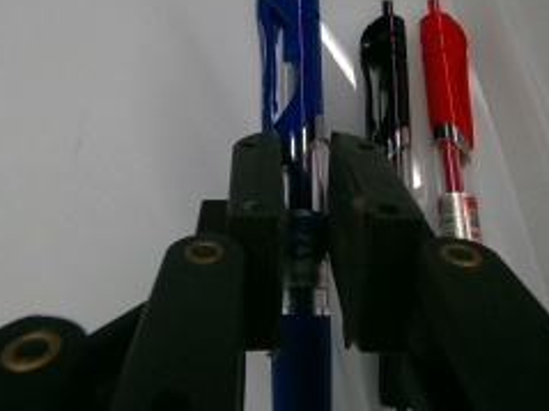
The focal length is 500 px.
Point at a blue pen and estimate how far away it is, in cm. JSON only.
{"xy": [288, 3], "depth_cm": 11.8}
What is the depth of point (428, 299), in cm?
6.3
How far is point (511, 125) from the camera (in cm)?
17.4
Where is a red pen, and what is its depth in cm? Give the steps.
Pixel: (444, 37)
Endpoints: (430, 119), (472, 117)
Size in the image = √((472 - 430)² + (119 - 117)²) = 42 px
Physical size ≈ 1.4 cm
Depth = focal length × physical size / size in the image = 500 × 1.4 / 42 = 16.7 cm
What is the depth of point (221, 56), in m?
0.18
